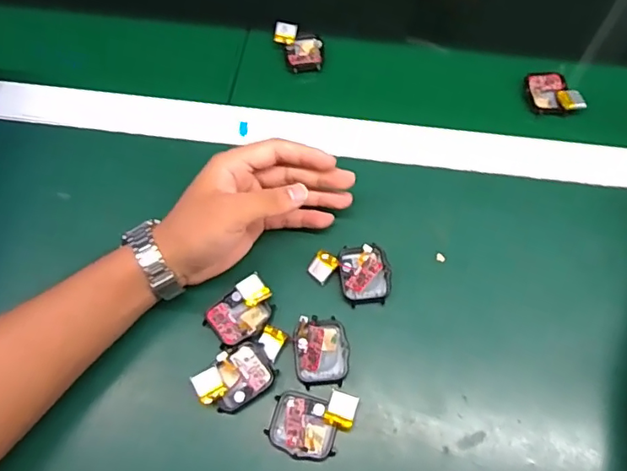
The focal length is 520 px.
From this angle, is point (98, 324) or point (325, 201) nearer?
point (98, 324)

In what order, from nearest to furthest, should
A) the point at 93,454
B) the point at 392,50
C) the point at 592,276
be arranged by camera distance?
the point at 93,454 < the point at 592,276 < the point at 392,50

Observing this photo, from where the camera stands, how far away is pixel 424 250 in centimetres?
41.5

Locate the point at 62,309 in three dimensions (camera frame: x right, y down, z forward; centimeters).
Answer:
(-16.2, 4.7, 34.3)

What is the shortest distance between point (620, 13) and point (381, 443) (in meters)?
0.774

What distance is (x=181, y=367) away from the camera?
0.381 metres

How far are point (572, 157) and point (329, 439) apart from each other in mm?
311

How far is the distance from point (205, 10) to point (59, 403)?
1013 millimetres

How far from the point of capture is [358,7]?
113.3 centimetres

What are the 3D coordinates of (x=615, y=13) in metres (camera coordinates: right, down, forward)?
(0.471, -0.346, 0.795)

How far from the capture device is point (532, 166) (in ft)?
1.464

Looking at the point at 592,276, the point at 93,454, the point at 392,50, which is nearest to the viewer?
the point at 93,454

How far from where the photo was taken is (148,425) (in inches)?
14.31

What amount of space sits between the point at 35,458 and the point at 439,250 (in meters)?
0.319

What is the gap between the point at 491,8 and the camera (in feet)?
3.398

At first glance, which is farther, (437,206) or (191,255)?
(437,206)

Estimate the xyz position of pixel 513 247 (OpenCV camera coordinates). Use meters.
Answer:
(0.158, 0.010, 0.409)

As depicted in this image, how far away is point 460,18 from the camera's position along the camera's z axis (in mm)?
1088

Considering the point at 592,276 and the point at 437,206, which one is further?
the point at 437,206

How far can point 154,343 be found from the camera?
38.5 cm

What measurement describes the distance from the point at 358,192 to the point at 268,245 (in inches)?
3.42

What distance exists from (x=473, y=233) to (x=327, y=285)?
4.97 inches

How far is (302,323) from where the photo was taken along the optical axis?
381 mm
